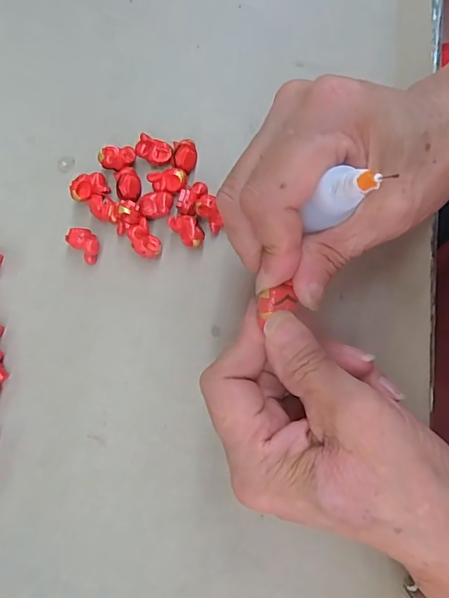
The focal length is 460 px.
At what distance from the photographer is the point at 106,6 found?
0.980ft

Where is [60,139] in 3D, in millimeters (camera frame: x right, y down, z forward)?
(-100, -97, 280)

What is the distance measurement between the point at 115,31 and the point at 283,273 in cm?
21.5

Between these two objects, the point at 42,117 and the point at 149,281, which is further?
the point at 42,117

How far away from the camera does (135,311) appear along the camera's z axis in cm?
25.3

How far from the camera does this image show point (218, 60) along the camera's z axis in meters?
0.289

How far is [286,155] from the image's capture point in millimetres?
162

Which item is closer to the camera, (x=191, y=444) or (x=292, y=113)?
(x=292, y=113)

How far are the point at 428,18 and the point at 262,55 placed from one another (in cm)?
11.3

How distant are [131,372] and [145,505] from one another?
6.6 cm

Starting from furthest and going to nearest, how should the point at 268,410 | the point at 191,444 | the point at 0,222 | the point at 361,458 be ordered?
the point at 0,222 > the point at 191,444 > the point at 268,410 > the point at 361,458

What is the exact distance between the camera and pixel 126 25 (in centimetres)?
29.4

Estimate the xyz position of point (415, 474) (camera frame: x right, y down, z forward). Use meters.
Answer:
(0.064, 0.059, 0.155)

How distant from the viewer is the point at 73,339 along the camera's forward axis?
24.9cm

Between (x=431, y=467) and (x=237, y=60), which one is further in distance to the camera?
(x=237, y=60)

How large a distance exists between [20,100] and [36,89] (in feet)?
0.039

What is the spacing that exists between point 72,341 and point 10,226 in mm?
80

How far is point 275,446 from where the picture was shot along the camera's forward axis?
169mm

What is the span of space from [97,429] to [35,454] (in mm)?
34

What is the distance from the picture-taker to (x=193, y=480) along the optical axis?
230mm

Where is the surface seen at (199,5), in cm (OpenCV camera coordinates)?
(-1.6, -19.2, 30.0)

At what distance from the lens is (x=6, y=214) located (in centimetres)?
26.9

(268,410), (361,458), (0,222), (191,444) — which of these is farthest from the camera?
(0,222)
